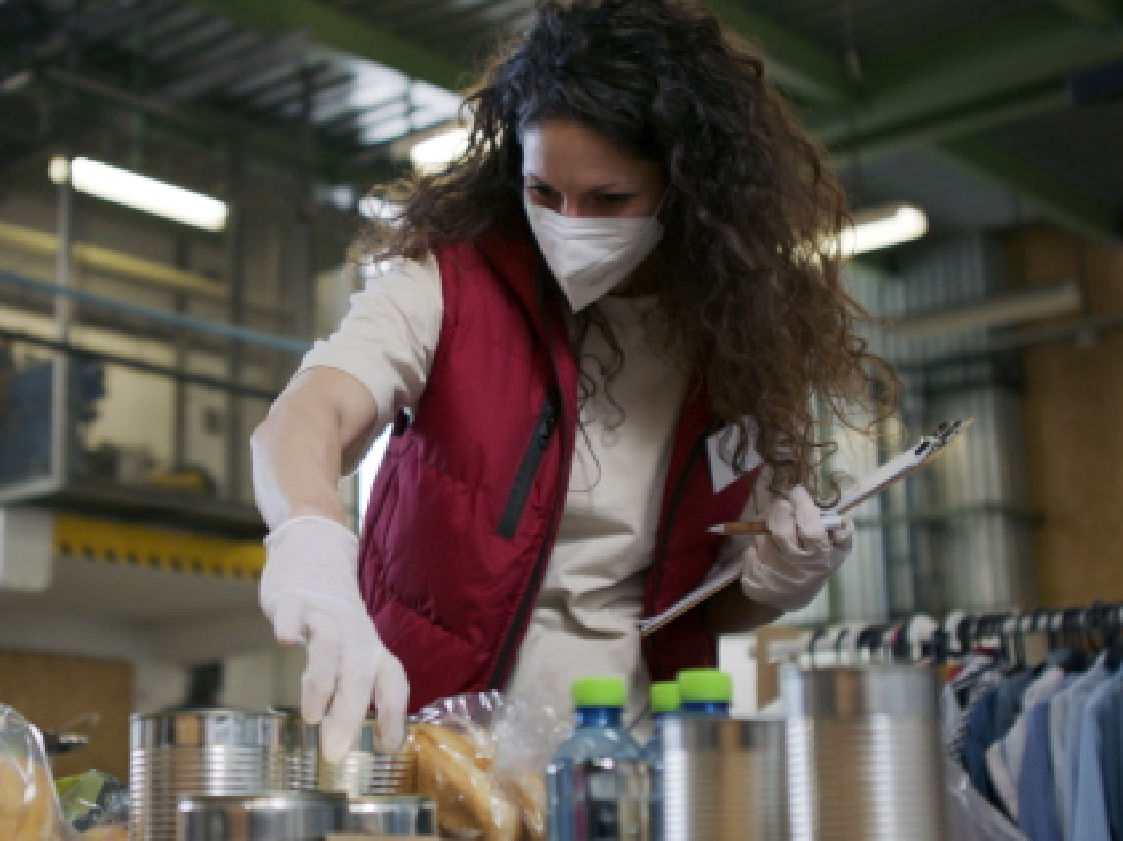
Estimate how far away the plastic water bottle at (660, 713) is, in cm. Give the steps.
Edges: (666, 681), (659, 768)
Physical span ~ 6.9 cm
Apparent span = sqrt((666 - 659)**2 + (768 - 681)**2) = 87 px
Focal length ~ 1680 px
Depth = focal length * physical span / apparent span = 1680 * 6.9 / 87 = 133.2 cm
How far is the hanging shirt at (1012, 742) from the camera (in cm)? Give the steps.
Edges: (1056, 664), (1006, 812)
Physical span ~ 35.7 cm
Apparent span = sqrt((1056 - 1006)**2 + (812 - 664)**2) = 156 px
Depth = focal length * physical span / apparent span = 1680 * 35.7 / 156 = 384.5 cm
